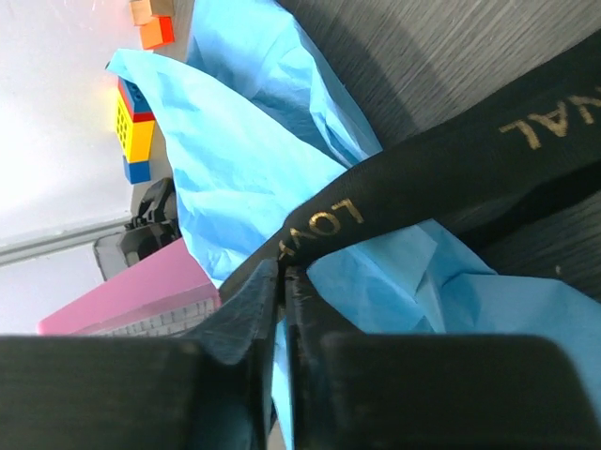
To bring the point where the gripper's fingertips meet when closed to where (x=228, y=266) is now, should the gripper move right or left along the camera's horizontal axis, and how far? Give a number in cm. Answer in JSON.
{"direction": "left", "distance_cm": 3.0}

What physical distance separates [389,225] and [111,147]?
2.146 feet

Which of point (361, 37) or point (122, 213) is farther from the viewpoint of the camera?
point (122, 213)

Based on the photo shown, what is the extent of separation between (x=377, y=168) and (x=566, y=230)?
96mm

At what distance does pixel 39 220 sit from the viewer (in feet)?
2.531

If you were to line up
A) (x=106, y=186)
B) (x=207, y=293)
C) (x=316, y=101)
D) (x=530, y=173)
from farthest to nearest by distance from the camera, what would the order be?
(x=106, y=186) → (x=207, y=293) → (x=316, y=101) → (x=530, y=173)

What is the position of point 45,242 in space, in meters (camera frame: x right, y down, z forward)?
(-0.530, 0.036, 0.821)

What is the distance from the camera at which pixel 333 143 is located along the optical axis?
0.552 ft

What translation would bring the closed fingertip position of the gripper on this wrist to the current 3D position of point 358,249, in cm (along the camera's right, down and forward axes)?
(2.9, -0.8, 0.1)

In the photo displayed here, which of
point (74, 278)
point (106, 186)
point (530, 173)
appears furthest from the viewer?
point (74, 278)

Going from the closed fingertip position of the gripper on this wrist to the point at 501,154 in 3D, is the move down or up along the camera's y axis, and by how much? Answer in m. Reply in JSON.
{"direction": "up", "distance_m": 0.038}

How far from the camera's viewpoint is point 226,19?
234 mm

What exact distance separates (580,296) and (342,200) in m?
0.091

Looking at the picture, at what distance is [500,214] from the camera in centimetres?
18.4

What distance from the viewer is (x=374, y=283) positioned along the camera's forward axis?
153 mm

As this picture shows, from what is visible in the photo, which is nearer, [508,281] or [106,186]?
[508,281]

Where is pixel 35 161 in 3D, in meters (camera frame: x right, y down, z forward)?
(-0.414, -0.099, 0.617)

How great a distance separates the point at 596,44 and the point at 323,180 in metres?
0.104

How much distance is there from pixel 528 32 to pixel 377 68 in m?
0.080

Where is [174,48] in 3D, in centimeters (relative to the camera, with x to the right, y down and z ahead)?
(-14.1, -19.7, 44.5)

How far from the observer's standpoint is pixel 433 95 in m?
0.203

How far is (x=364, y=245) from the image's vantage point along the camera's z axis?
0.487ft

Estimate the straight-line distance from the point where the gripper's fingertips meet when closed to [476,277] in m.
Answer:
0.077

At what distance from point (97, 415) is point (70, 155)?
0.719m

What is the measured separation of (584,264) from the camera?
16.8 centimetres

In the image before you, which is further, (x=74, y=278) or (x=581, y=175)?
(x=74, y=278)

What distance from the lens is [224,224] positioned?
0.693 ft
